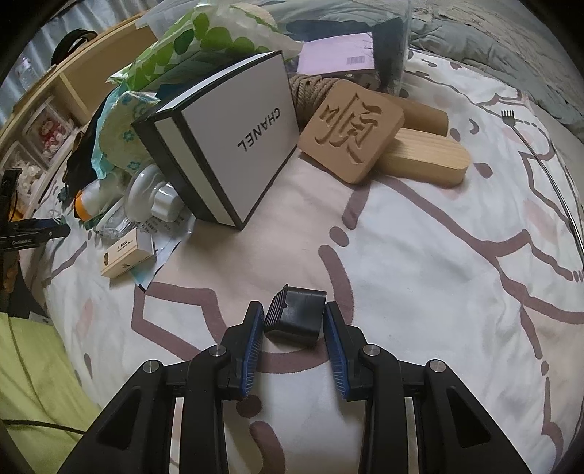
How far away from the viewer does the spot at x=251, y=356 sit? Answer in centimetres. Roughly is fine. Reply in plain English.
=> The depth of the spot at x=251, y=356 is 8 centimeters.
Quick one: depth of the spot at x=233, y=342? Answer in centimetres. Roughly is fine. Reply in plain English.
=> Judging by eye, the spot at x=233, y=342 is 8 centimeters from the camera.
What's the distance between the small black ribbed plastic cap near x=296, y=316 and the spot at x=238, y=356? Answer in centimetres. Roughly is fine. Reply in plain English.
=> A string stretched from the small black ribbed plastic cap near x=296, y=316 to the spot at x=238, y=356 would measure 4 centimeters.
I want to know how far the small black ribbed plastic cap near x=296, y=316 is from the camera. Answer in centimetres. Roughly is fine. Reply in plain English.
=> The depth at the small black ribbed plastic cap near x=296, y=316 is 10 centimeters.
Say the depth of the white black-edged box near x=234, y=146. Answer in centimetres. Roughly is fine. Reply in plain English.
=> Measured from the camera, the white black-edged box near x=234, y=146 is 12 centimeters away.
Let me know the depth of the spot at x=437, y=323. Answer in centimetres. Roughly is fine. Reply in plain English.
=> The depth of the spot at x=437, y=323 is 11 centimeters.
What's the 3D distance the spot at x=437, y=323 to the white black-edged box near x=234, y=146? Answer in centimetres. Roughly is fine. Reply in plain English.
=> The real-world distance between the spot at x=437, y=323 and the white black-edged box near x=234, y=146 is approximately 16 centimeters.
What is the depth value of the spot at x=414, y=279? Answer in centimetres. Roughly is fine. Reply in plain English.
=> Measured from the camera, the spot at x=414, y=279 is 12 centimeters away.
